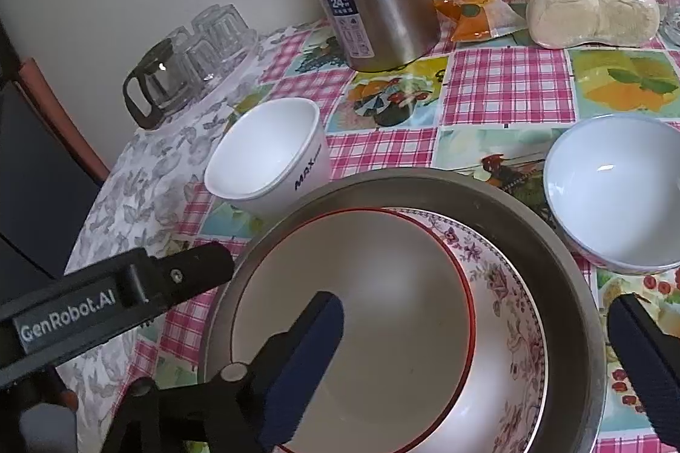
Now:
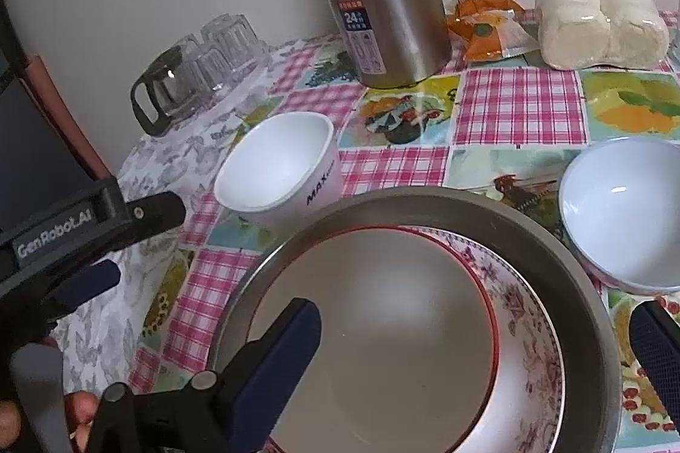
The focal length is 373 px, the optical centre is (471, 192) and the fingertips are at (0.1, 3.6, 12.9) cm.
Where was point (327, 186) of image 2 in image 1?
[315, 170]
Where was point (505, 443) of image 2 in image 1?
[490, 425]
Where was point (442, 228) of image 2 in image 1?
[426, 210]
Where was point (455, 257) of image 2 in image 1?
[434, 239]
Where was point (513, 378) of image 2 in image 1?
[497, 358]
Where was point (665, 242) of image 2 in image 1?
[654, 220]
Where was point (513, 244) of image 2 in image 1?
[497, 224]
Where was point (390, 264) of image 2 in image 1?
[374, 247]
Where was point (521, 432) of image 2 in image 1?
[506, 413]
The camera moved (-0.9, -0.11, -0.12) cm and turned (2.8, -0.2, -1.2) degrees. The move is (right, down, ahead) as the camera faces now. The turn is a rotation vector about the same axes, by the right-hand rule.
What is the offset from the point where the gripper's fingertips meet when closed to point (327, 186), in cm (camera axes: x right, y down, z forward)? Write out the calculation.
Same point in image 1: (315, 170)
Lens distortion: too large to triangulate
Depth by eye: about 28.1 cm
Right of the camera: about -11.5 cm
Down from the camera: about -0.5 cm
Offset = (right, down, depth) - fingertips = (-11.5, -0.5, 28.1) - (0.1, 3.6, 12.9) = (-11.6, -4.1, 15.2) cm
Between the fingers? no
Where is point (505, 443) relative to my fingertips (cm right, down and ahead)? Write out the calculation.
Same point in image 1: (490, 425)
Lens distortion: too large to triangulate
Depth by eye: about 14.8 cm
Right of the camera: about 1.6 cm
Down from the camera: about 12.0 cm
Offset = (right, down, depth) - fingertips = (1.6, 12.0, 14.8) - (0.1, 3.6, 12.9) = (1.5, 8.4, 1.9) cm
Between the fingers? no
